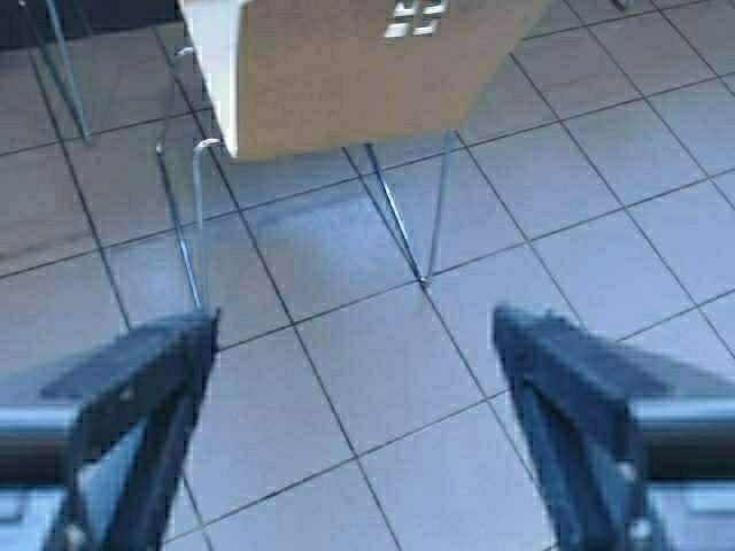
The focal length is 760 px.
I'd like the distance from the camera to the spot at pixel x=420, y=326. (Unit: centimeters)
151.4 cm.

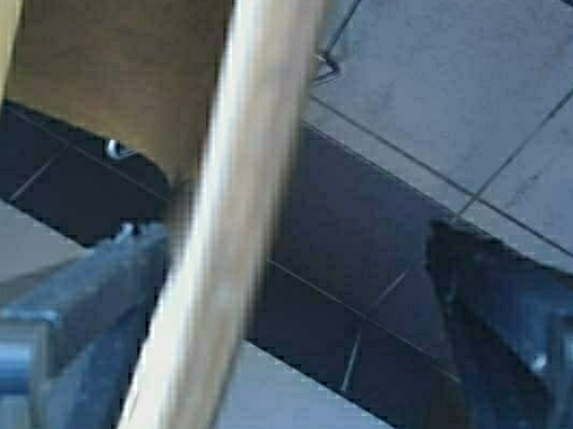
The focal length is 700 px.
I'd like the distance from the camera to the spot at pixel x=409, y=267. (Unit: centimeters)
105.8 cm.

